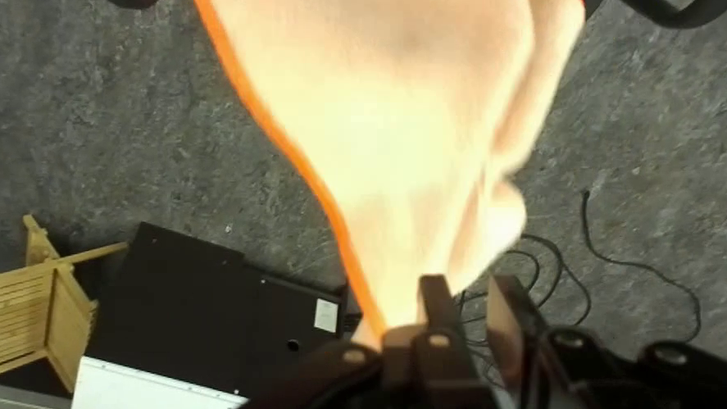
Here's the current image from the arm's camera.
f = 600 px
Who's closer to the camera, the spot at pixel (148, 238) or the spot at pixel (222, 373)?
the spot at pixel (222, 373)
